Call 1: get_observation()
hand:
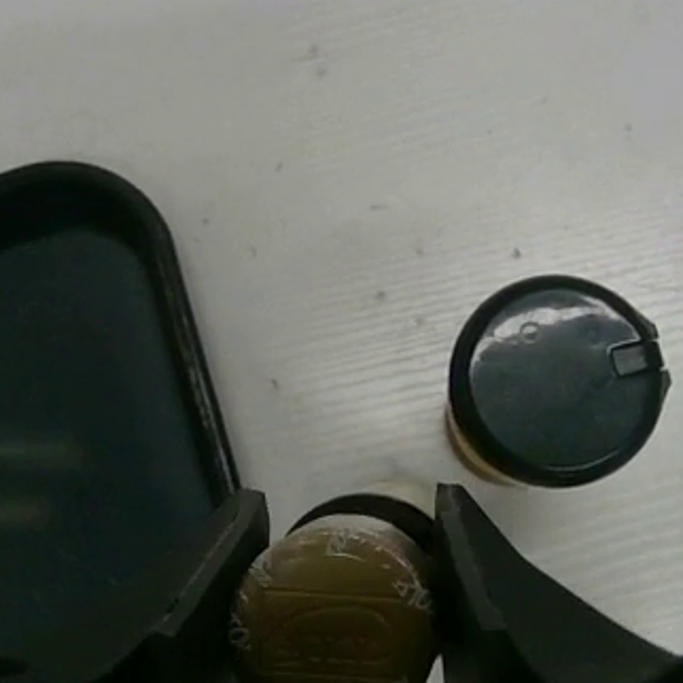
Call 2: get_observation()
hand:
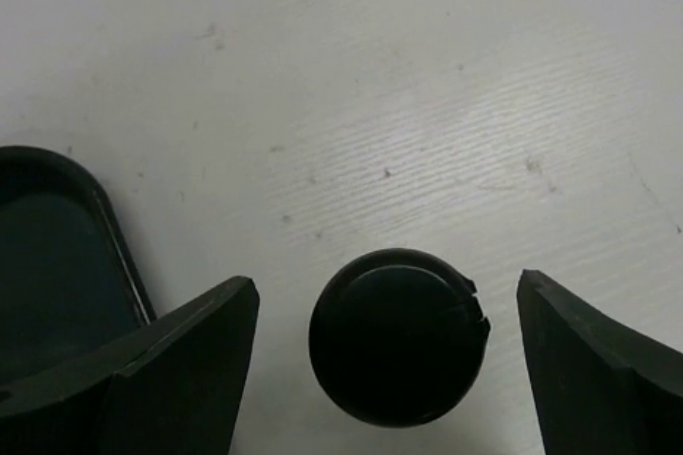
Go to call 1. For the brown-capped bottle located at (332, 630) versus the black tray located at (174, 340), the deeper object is the black tray.
